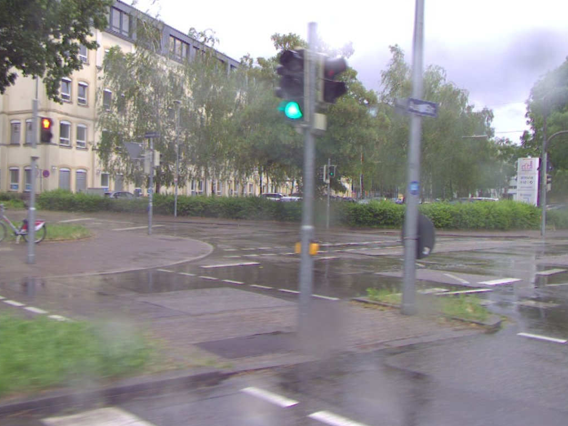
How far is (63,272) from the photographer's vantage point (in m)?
10.3

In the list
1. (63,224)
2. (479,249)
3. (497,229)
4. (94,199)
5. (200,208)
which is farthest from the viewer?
(94,199)

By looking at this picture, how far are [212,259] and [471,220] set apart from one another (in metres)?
21.3

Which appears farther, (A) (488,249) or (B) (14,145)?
(B) (14,145)

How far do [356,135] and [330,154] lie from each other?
169 centimetres

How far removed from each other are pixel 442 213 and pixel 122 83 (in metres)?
21.7

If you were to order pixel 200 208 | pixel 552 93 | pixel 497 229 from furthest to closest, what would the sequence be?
pixel 552 93 > pixel 200 208 > pixel 497 229

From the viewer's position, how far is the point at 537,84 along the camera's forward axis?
4658 cm

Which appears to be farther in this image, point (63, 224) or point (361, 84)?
point (361, 84)

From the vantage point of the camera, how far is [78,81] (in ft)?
154

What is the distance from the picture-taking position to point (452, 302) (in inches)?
311

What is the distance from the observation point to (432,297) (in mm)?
8315

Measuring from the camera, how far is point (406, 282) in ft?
25.4

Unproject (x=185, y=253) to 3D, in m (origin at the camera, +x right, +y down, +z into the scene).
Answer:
(-2.57, 1.02, 14.04)

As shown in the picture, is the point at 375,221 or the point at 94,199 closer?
the point at 375,221

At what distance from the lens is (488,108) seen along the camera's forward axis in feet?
218

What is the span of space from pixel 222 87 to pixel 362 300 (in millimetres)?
39308

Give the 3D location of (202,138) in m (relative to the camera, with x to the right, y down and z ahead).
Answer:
(-5.44, -4.79, 35.98)

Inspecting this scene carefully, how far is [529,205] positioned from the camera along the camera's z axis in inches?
1386

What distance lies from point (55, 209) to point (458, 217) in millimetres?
25649

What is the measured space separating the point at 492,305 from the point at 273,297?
2.96m

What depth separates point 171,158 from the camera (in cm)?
3646

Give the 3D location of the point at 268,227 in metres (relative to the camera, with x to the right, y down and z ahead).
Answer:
(-0.99, 0.85, 32.60)
